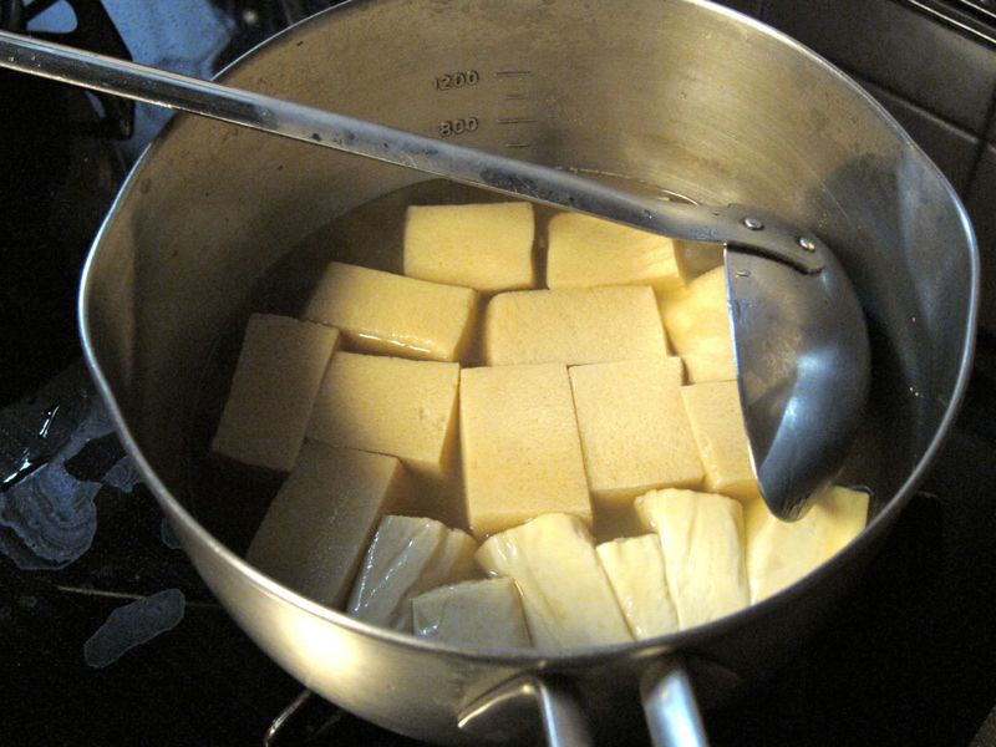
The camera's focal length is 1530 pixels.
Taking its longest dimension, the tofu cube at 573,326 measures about 1.6 inches.
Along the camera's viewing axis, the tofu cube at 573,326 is 14.1 inches out.
